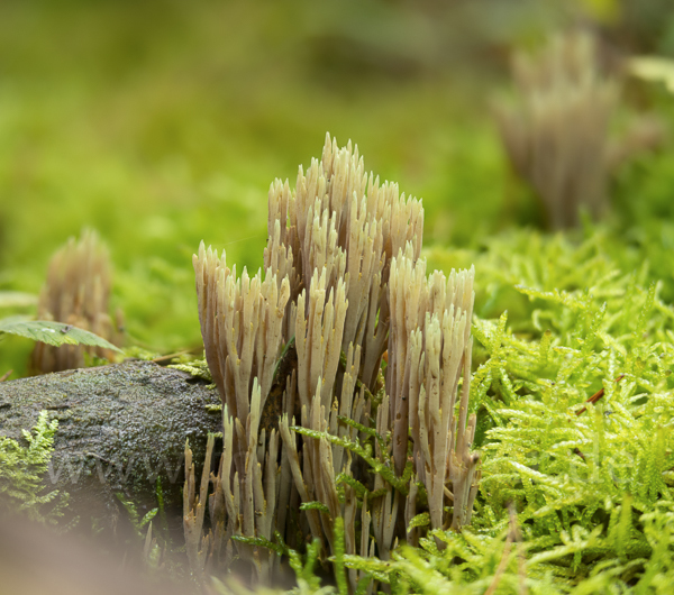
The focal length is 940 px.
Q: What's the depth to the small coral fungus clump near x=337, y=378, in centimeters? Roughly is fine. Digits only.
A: 17
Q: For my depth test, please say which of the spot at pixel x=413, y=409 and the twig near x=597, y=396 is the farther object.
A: twig near x=597, y=396
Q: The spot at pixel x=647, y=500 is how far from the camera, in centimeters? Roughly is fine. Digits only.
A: 17
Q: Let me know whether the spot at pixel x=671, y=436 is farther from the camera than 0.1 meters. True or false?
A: True
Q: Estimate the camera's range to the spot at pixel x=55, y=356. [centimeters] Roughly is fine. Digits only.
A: 21
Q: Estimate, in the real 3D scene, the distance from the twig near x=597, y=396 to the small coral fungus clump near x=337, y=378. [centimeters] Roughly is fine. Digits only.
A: 5
